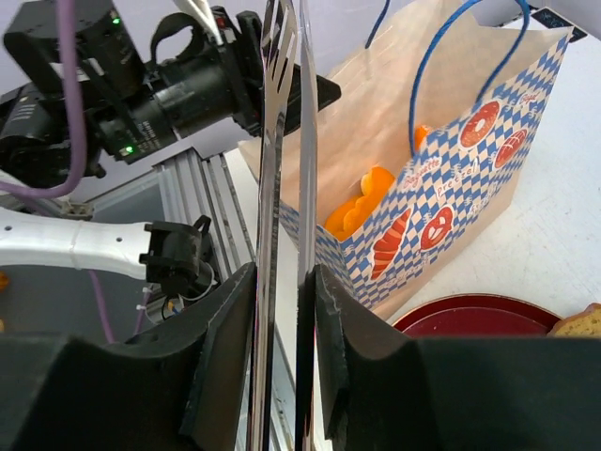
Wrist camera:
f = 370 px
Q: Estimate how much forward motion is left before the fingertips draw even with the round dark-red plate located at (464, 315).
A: 13.5 cm
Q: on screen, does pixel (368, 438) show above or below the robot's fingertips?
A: below
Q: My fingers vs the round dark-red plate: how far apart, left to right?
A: right 21.8 cm
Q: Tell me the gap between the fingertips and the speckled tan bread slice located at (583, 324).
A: 40.4 cm
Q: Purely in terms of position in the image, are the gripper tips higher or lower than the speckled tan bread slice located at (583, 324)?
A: higher
